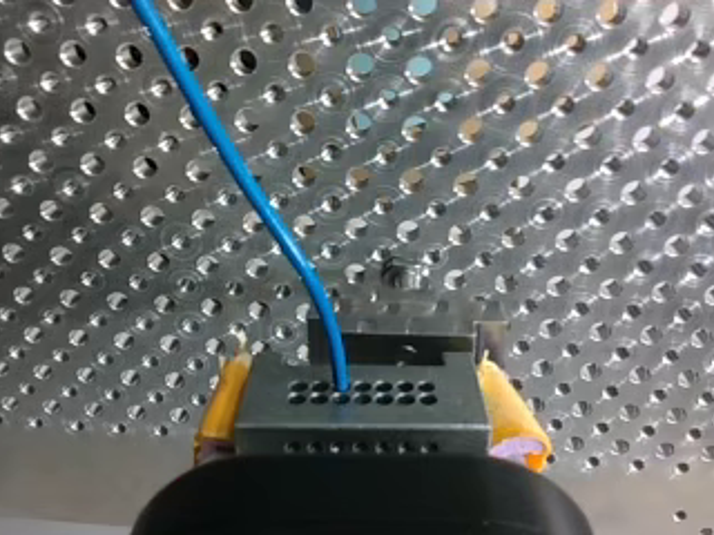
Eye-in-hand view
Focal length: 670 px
does the perforated steel tabletop at (x=603, y=168) sit closer to the lens than the surface at (x=14, y=417) does
(Y/N)
Y
does the surface at (x=268, y=290) sit closer to the lens than the surface at (x=587, y=141) does
(Y/N)
N
How far off is the surface at (x=121, y=246) from whoever took this picture in cm?
Relative to the camera, the surface at (x=121, y=246) sits at a depth of 27.0 centimeters.
Range to the surface at (x=594, y=150) in cm?
From the viewpoint of this photo, the surface at (x=594, y=150) is 24.0 centimeters away.
